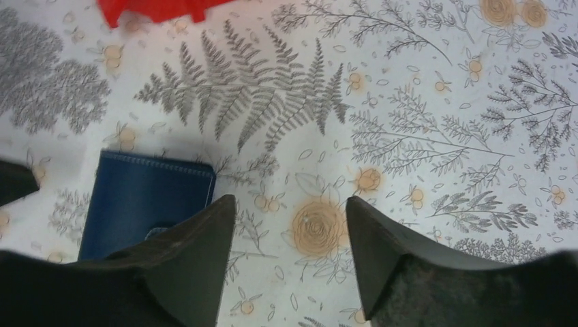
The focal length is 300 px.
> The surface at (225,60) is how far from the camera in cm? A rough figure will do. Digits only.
22
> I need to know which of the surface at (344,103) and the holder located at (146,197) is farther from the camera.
surface at (344,103)
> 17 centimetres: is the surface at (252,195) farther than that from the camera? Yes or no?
Yes.
